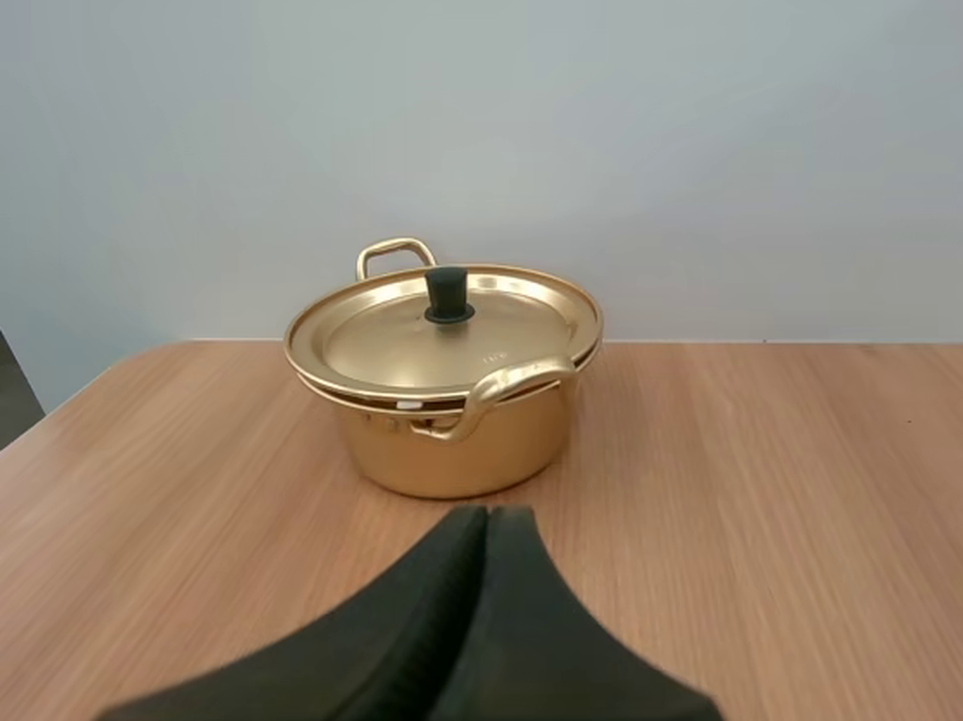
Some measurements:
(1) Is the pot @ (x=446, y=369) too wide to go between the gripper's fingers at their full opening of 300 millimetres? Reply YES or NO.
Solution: NO
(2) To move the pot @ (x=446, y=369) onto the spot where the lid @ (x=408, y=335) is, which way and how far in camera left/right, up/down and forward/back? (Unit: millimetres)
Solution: left 26; up 18; forward 33
